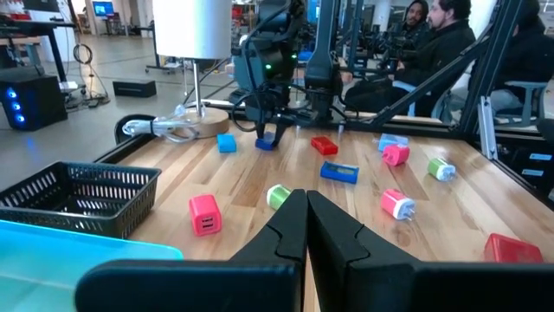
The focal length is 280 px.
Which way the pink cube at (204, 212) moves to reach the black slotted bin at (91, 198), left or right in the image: left.
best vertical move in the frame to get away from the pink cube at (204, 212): up
